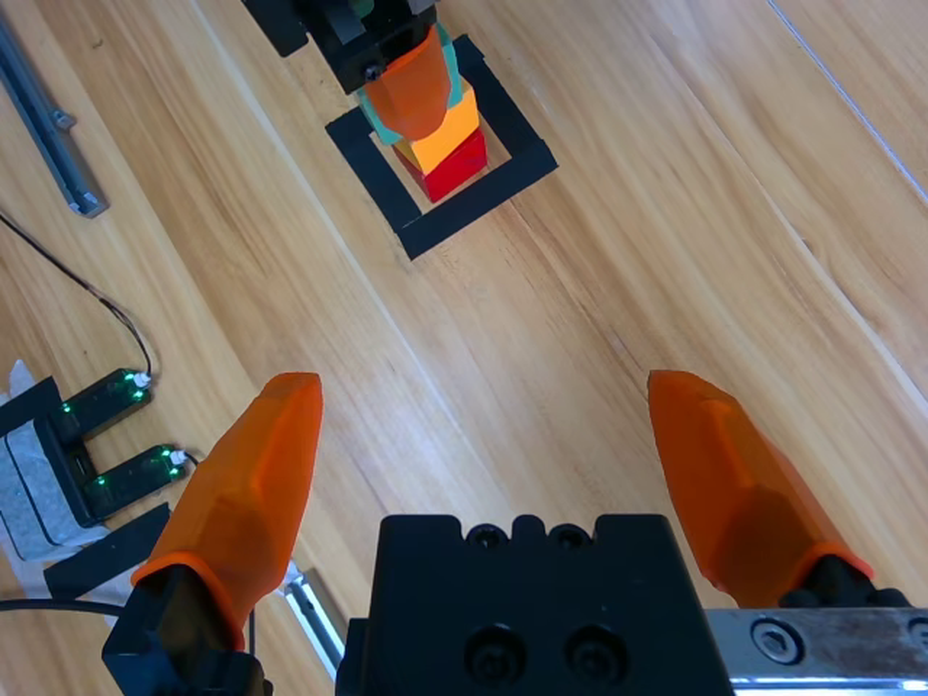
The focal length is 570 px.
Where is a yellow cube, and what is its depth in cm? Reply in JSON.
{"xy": [427, 152], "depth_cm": 27.9}
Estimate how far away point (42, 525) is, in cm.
32.3
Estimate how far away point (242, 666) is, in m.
0.080
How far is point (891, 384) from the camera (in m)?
0.303
